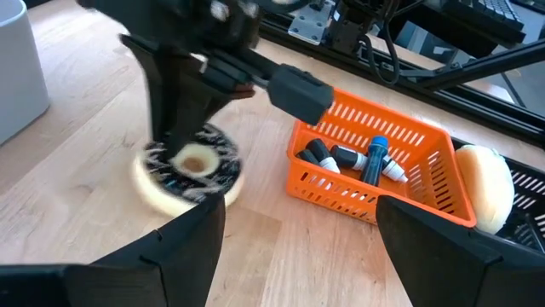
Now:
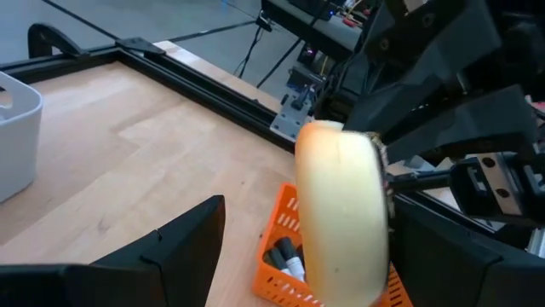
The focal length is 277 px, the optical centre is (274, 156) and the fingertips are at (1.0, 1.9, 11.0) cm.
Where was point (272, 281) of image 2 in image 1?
[307, 178]
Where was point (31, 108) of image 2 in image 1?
[15, 14]
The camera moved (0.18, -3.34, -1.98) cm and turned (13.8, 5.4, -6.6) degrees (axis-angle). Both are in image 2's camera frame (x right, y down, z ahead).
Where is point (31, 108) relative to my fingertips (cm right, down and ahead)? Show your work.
Match in image 1: (15, 14)
Lens distortion: small
Without the rotation = (15, 14) rotated by (-13.8, -5.4, 6.6) degrees = (7, 53)
Shift in y = 53 - 108 = -55 px
Pixels from centre = 53 - 156 = -103 px
Depth = (focal length * move down - pixels from centre * move ahead) / shift = (277 * (-3.34) - (-103) * (-1.98)) / (-55) = (-925.18 - 203.94) / (-55) = -1129.12 / (-55) = 20.5 cm
Right of the camera ~ -18.3 cm
Down from the camera ~ -3.6 cm
Offset = (right, down, depth) - fingertips = (-18.3, -3.6, 20.5) - (1.0, 1.9, 11.0) = (-19.3, -5.5, 9.5) cm
Would the fingertips close on that exact spot? no
